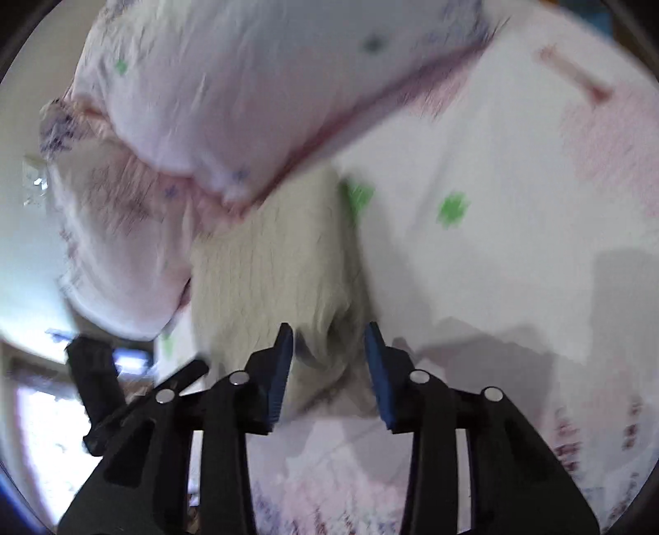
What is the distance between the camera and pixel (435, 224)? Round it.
17 cm

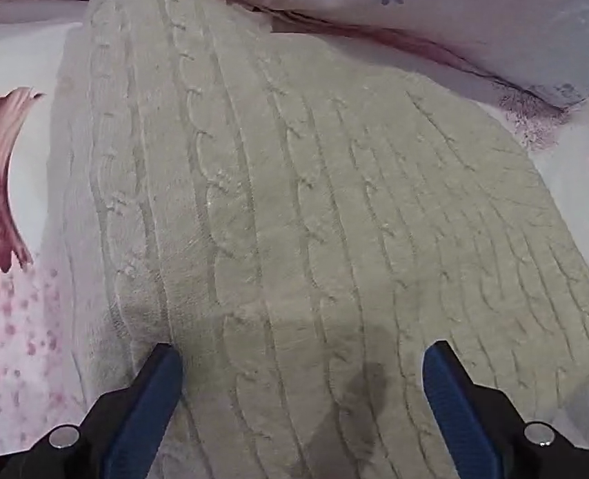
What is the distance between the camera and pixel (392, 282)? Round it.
15 cm

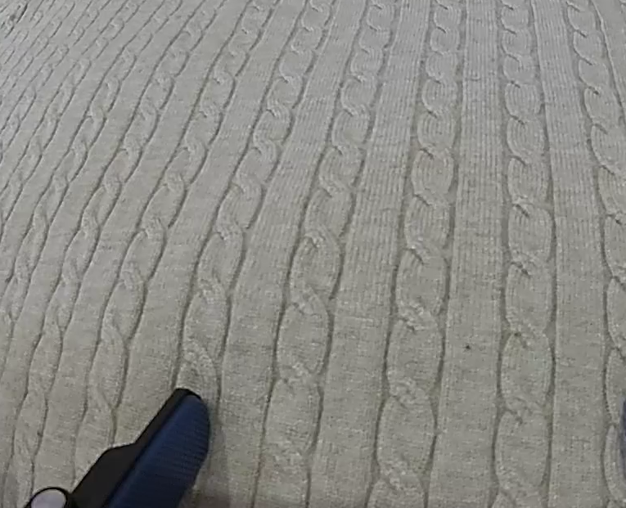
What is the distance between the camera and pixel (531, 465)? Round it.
9 cm

